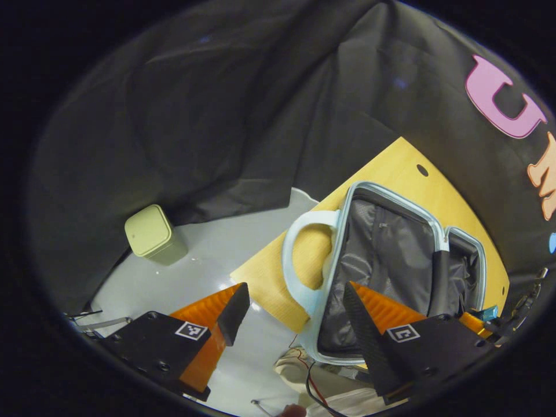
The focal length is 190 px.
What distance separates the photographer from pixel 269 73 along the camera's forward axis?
0.378 meters

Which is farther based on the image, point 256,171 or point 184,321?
point 256,171

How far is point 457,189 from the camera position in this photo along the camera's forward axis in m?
0.458

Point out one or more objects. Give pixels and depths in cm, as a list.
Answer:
- small pale green bin [152, 234]: 56.8 cm
- grey floor [208, 260]: 84.3 cm

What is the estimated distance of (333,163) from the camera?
862 mm

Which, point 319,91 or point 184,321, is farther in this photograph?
point 319,91

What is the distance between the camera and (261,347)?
0.653 meters

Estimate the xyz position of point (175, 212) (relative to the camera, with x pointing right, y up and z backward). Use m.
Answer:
(-0.487, -0.020, -0.786)

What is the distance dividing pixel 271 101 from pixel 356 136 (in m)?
0.397

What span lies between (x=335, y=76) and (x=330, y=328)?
789 millimetres

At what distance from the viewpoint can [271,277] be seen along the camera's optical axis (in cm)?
22.0

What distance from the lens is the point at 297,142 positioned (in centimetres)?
75.4

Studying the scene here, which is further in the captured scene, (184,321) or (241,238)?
(241,238)

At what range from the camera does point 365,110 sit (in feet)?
1.848

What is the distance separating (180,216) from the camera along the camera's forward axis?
826 mm

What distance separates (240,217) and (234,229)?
0.282ft

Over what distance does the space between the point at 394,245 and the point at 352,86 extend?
646 millimetres

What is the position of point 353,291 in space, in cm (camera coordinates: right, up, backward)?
(5.3, -6.8, -11.3)
